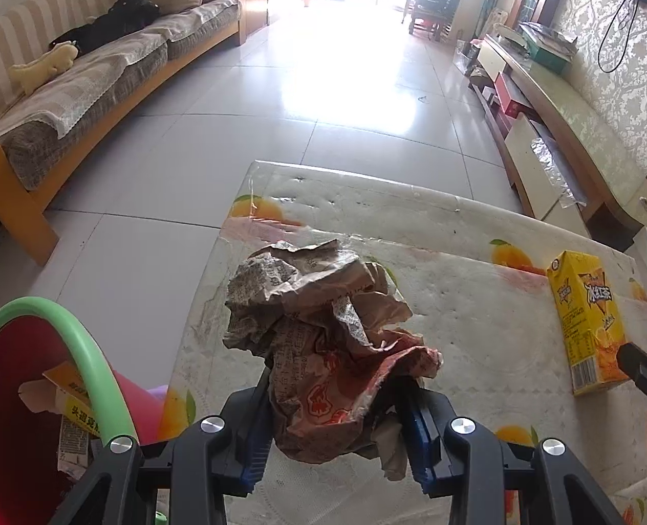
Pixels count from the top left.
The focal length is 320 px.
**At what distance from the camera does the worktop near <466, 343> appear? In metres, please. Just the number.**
0.213

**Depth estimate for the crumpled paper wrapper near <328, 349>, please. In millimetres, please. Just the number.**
97

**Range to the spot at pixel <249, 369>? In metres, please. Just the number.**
0.191

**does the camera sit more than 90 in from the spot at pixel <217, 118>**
No

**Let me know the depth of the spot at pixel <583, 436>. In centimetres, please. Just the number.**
16.6

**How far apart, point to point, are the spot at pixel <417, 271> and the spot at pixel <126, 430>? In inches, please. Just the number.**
9.3

